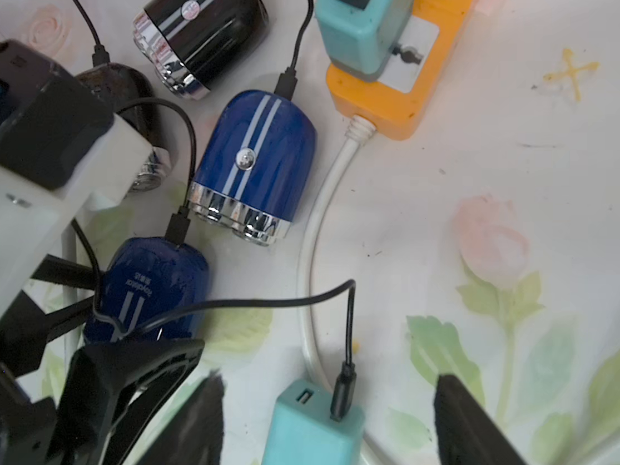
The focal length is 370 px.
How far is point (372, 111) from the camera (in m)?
0.178
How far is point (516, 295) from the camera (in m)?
0.185
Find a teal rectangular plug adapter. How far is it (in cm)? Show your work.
Position in the image: (314, 445)
Edge pixels: (268, 435), (358, 454)
Size in the image = √((358 - 268)² + (454 - 435)²) = 92 px
Physical size ≈ 4.2 cm
Distance from the camera = focal length × physical size / size in the image = 370 × 4.2 / 92 = 16.9 cm
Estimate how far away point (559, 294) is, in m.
0.182
